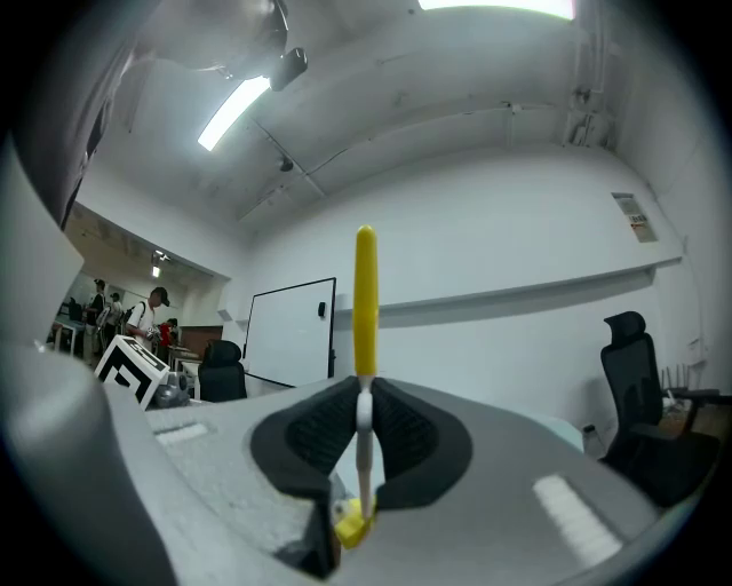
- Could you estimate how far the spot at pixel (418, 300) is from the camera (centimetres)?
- 138.7 centimetres.
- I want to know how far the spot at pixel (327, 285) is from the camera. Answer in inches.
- 63.4 inches.
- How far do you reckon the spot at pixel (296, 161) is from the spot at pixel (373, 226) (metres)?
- 1.534 metres.
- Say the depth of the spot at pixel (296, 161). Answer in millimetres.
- 2007 millimetres.
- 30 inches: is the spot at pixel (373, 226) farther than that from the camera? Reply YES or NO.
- YES.
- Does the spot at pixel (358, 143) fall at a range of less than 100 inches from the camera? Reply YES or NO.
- YES.
